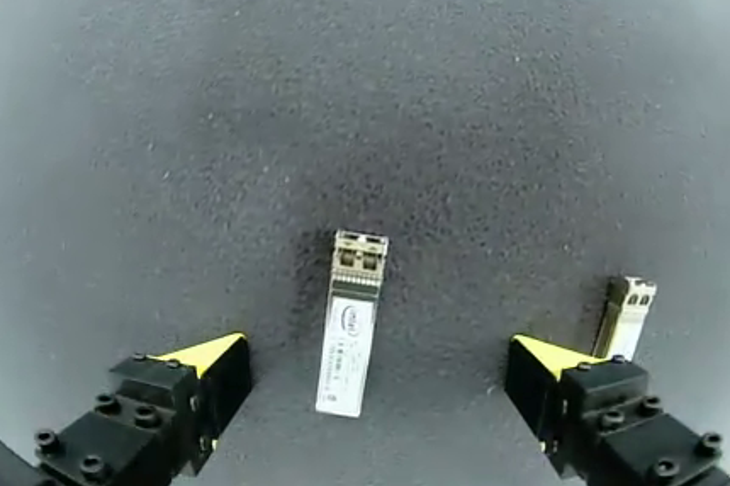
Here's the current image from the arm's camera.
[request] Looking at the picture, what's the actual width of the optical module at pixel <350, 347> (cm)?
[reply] 1.4 cm.
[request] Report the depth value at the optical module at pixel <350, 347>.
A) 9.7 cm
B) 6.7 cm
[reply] A) 9.7 cm
